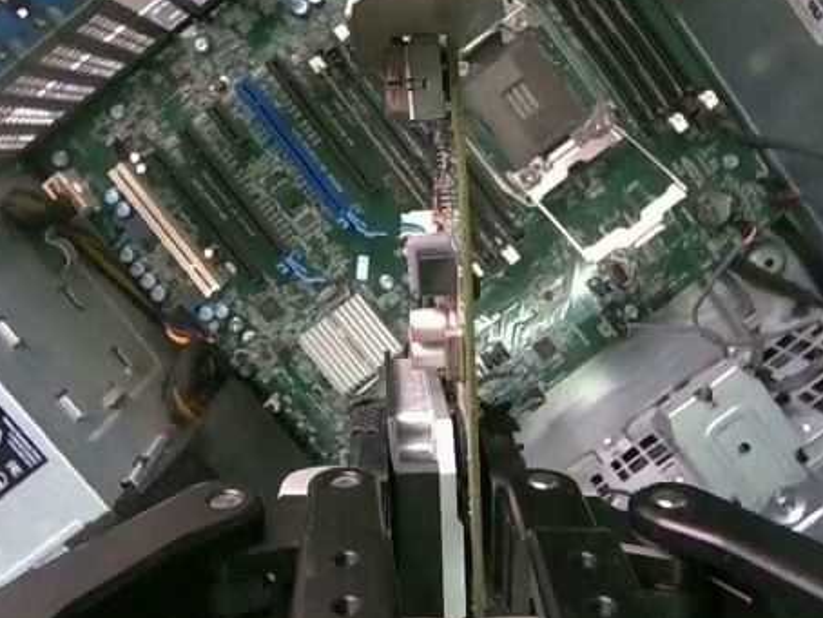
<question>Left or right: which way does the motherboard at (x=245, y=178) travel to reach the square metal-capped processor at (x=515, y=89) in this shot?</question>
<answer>right</answer>
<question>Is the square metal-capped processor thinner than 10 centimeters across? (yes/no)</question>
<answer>Yes</answer>
